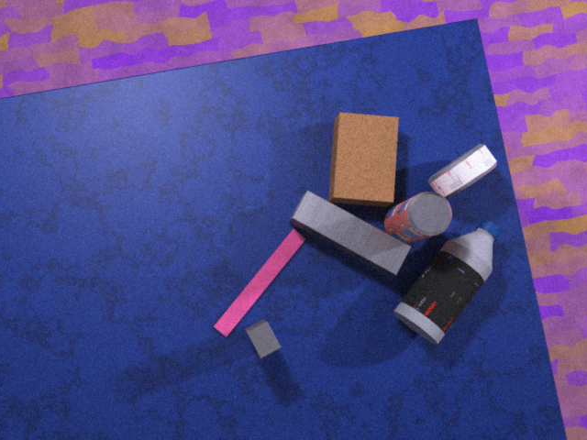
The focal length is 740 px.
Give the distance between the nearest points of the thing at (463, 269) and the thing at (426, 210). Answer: 28mm
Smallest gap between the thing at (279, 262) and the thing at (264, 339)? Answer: 12mm
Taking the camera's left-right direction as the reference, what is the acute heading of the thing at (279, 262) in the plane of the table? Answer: 51 deg
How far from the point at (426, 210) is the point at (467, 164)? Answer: 104mm
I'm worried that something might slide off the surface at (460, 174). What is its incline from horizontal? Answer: 24 deg
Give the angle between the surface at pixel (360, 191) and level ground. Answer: 0 deg
